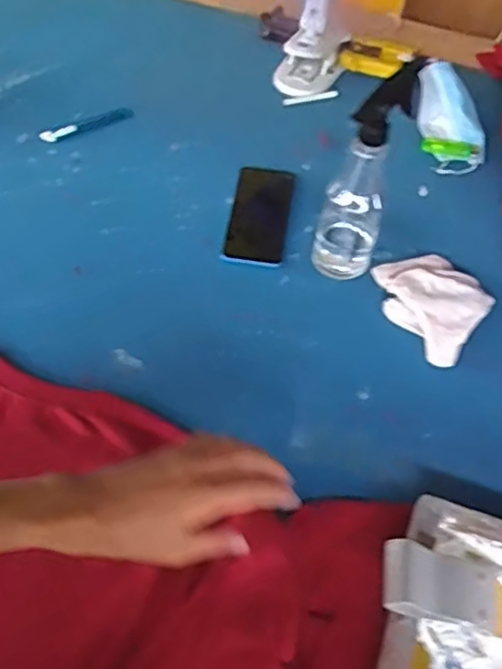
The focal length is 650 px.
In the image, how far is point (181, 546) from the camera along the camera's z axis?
0.477m

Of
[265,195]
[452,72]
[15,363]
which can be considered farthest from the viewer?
[265,195]

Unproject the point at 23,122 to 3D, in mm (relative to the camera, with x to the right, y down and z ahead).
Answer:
(-323, -301, 927)

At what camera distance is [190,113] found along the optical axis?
0.979 m

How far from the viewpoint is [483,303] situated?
74.2cm

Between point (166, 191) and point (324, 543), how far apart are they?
0.516 metres

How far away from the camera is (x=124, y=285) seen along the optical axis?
0.768 m

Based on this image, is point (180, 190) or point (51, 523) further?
point (180, 190)

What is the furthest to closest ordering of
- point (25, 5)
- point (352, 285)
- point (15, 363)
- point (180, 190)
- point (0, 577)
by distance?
point (25, 5) > point (180, 190) > point (352, 285) > point (15, 363) > point (0, 577)

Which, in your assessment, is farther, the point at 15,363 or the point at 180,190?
the point at 180,190

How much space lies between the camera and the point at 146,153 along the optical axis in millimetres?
921

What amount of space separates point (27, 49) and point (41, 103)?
0.148m

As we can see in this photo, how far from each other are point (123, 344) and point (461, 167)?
1.772ft

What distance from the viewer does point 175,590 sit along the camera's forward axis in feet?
1.787

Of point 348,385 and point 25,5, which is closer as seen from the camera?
point 348,385

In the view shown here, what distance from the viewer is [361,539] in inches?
22.96

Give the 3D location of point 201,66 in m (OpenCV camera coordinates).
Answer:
(-0.078, -0.425, 1.047)

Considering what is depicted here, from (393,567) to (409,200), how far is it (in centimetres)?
52.2

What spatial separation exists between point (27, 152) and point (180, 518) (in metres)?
0.624

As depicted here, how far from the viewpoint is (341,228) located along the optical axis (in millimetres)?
777

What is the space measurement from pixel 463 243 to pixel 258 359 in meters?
0.321

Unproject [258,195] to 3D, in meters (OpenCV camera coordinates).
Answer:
(0.015, -0.274, 1.292)

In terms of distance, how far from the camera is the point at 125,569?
552 mm
